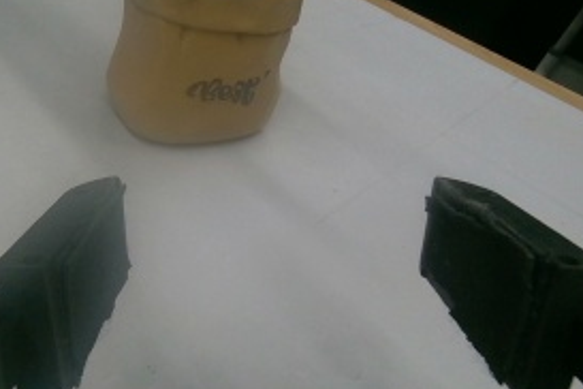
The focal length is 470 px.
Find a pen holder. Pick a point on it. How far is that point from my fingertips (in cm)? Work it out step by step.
Where the fingertips would meet: pixel (275, 221), depth: about 11.2 cm
Pen holder: pixel (193, 71), depth: about 19.6 cm
Forward = object depth - fingertip depth = 19.6 - 11.2 = 8.4 cm
Right of the fingertips: about -2.8 cm
Down from the fingertips: about -5.8 cm
Straight-line distance = sqrt(forward^2 + right^2 + down^2) = sqrt(8.4^2 + (-2.8)^2 + (-5.8)^2) = 10.6 cm
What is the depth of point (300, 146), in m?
0.244
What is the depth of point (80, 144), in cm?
20.8
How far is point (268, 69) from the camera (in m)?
0.211
